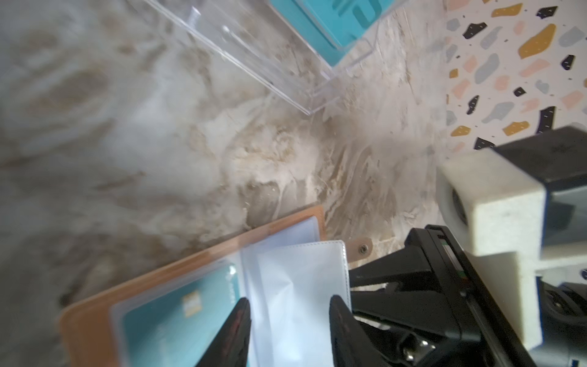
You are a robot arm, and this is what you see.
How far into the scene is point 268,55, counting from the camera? Approx. 14.5 cm
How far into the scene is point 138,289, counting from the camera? Approx. 9.2 cm
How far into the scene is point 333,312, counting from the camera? Approx. 8.5 cm
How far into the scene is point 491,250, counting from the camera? Approx. 8.1 cm
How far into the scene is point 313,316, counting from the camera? Approx. 12.7 cm
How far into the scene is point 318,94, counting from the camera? Approx. 18.2 cm
